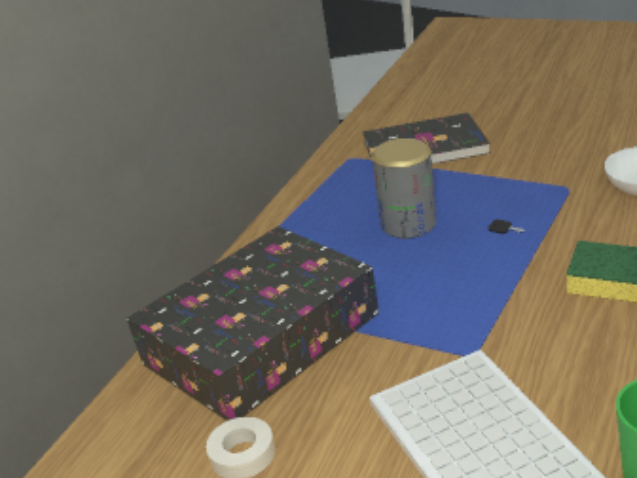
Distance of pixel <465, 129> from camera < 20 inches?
no

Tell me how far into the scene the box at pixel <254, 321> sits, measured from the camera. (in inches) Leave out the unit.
34.3

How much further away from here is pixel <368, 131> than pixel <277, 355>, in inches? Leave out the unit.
18.5

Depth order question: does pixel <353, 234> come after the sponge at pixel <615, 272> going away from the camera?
yes

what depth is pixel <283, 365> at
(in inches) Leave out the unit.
34.2

